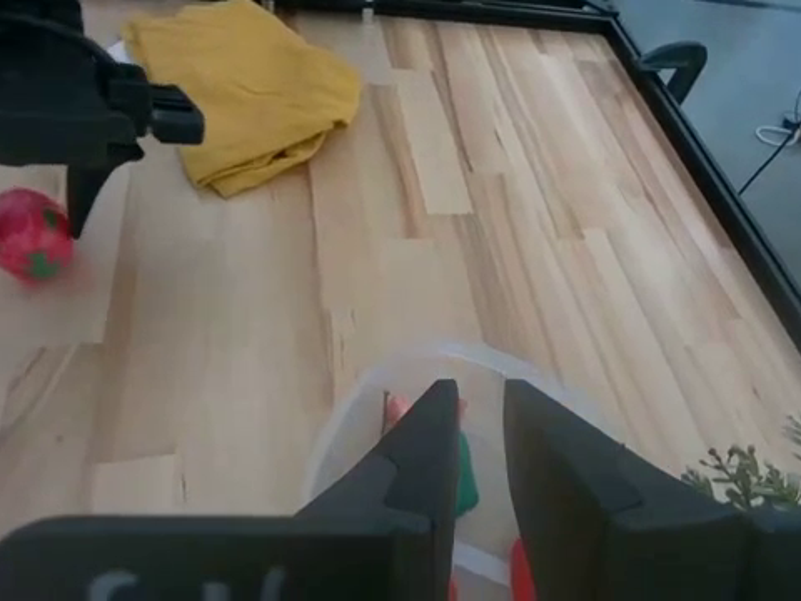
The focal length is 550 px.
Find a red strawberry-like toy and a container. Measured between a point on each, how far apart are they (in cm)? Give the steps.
Red strawberry-like toy: at (30, 249), depth ≈ 32.7 cm
Container: at (471, 364), depth ≈ 34.4 cm
Gap in the image plane ≈ 27.7 cm
Depth gap = 34.4 − 32.7 = 1.7 cm
Distance = √(gap in the image plane² + depth gap²) = √(27.7² + 1.7²) = 27.8 cm
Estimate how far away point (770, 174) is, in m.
2.116
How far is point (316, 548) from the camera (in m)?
0.035
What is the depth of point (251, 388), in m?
0.345
